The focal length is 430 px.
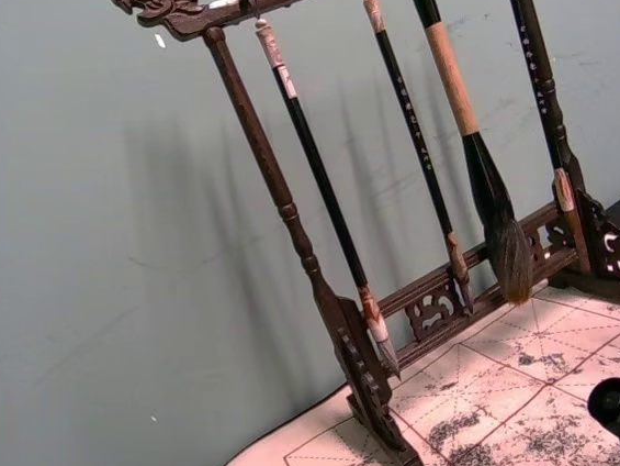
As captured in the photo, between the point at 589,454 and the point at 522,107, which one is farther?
the point at 522,107

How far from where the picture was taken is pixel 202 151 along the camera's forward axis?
1.554 feet

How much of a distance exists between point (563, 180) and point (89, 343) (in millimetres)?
520

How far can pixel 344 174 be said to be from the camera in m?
0.521

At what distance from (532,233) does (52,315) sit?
1.679 feet

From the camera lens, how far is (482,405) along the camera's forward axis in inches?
16.83

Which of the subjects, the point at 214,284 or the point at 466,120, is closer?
the point at 466,120

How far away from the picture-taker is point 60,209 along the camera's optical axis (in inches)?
17.02

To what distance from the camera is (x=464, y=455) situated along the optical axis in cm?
38.7

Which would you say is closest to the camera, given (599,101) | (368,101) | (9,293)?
(9,293)

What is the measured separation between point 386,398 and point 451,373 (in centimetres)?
13.6

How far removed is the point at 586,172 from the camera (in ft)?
2.139

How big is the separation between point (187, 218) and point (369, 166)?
0.225m

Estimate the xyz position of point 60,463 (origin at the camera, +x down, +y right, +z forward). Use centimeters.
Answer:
(24.5, -26.6, 45.5)

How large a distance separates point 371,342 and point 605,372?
22.7 centimetres

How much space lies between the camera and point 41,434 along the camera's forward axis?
0.446m

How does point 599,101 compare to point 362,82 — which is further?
point 599,101

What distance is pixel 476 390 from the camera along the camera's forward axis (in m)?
0.447

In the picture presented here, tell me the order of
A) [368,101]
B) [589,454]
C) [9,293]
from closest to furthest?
[589,454] → [9,293] → [368,101]

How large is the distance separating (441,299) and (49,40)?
46.3 centimetres

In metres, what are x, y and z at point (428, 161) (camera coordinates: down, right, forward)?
(-0.069, 0.113, 0.414)

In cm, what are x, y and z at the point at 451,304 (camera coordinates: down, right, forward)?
(7.1, 14.0, 43.3)

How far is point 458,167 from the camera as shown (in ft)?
1.889
